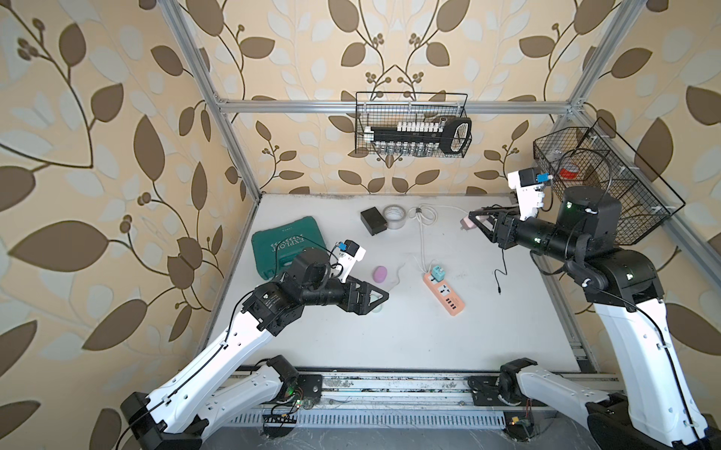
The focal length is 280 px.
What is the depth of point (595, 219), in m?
0.385
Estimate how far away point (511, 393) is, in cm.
66.4
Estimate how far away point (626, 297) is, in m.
0.361
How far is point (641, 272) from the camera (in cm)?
37.1
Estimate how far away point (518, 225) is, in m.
0.498
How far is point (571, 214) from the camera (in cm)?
41.1
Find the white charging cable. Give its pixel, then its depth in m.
(412, 264), 0.998 m
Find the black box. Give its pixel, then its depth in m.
(376, 223), 1.079 m
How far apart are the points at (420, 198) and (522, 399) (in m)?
0.782
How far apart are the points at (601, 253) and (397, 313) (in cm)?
59.8
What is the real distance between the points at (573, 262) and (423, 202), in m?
0.816
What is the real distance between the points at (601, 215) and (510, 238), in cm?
14.3
